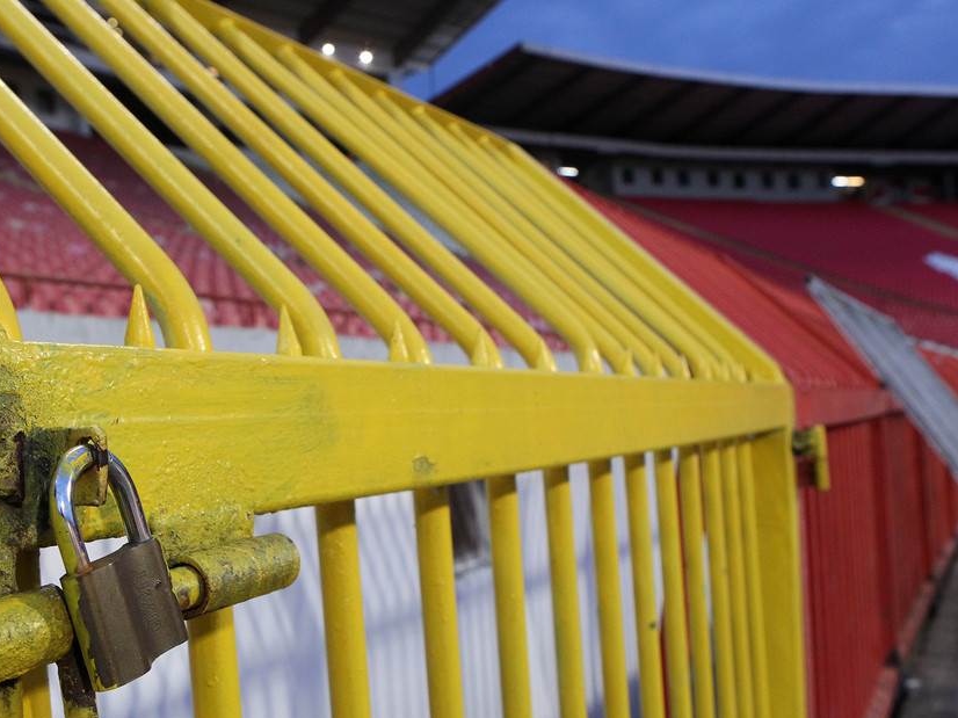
- How far does the camera sit from the brass padlock? Write numbers in words.
- thirty-nine centimetres
- What's the range from the camera to the padlock shackle seen at <66, 505>? Write numbers in words.
- thirty-eight centimetres
- Distance of the spot at <86, 381> from camera < 90 centimetres? (Y/N)
- Y
- need distance the brass padlock seen at <115, 579> to the spot at <44, 405>
Write numbers in words.
- six centimetres
- If I'm looking through this camera, how far away is the spot at <44, 405>? Write numbers in words.
- forty centimetres
- How much distance separates the camera from the spot at <184, 331>? Write numbers in words.
- forty-eight centimetres
